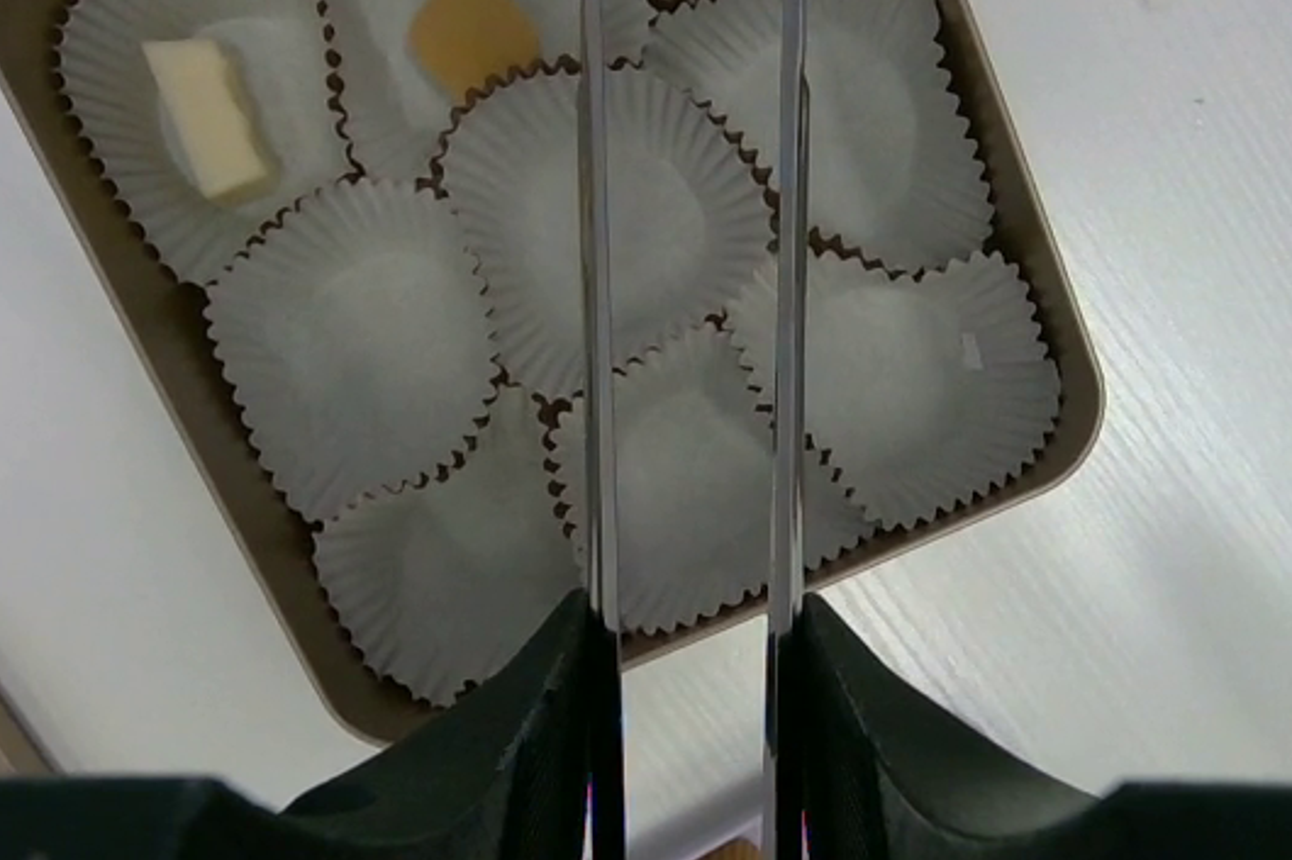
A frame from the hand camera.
To grasp the liners, what opening width is needed? Answer: Approximately 6.1 centimetres.
